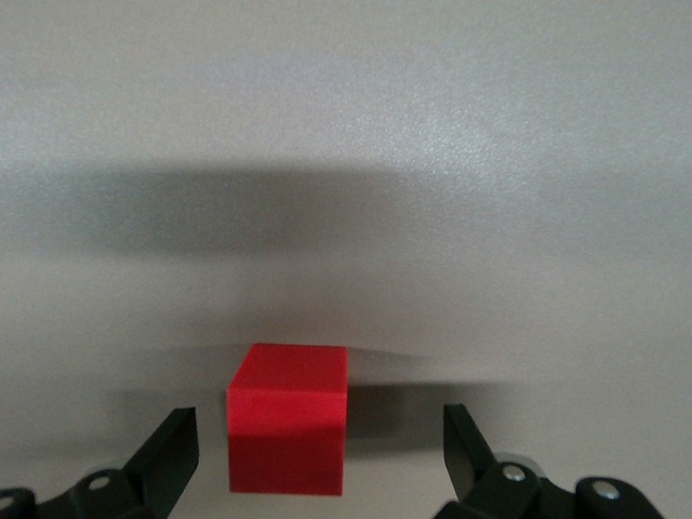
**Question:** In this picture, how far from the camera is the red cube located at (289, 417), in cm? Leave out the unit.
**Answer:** 12.0

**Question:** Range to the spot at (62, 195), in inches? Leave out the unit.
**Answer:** 5.4

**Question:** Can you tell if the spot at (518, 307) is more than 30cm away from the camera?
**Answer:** Nope

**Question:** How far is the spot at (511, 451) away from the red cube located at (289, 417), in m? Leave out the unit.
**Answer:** 0.092

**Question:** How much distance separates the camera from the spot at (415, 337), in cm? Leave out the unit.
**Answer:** 14.8

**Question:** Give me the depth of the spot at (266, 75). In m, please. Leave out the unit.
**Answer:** 0.130

